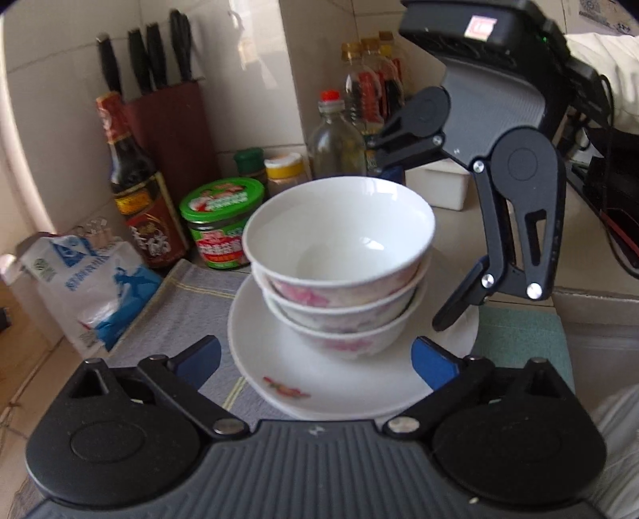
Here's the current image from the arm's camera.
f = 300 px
Distance of pixel column 334, row 60 relative to the plate at column 320, row 391?
A: 0.443 metres B: 0.705 metres

A: 0.443 metres

Distance of pixel column 335, row 301 relative to pixel column 471, row 40?
A: 0.135 metres B: 0.613 metres C: 0.288 metres

A: 0.135 metres

Distance of pixel column 389, row 40 relative to pixel column 306, row 202?
A: 0.236 metres B: 0.571 metres C: 0.367 metres

B: 0.571 metres

Distance of pixel column 183, row 153 relative to pixel column 413, row 103?
A: 0.475 metres B: 0.292 metres

B: 0.292 metres

